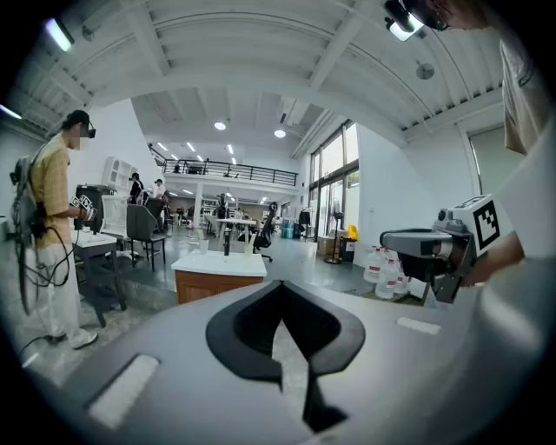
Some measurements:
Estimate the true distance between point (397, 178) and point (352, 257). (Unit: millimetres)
1908 mm or so.
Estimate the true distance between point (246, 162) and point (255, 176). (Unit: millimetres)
967 mm or so.
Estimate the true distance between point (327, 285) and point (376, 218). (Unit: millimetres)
1775 mm or so.
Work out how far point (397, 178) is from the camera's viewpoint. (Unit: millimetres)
1893 mm.
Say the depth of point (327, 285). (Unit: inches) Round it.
The depth is 64 in.
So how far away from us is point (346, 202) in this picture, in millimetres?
Approximately 3732 mm.
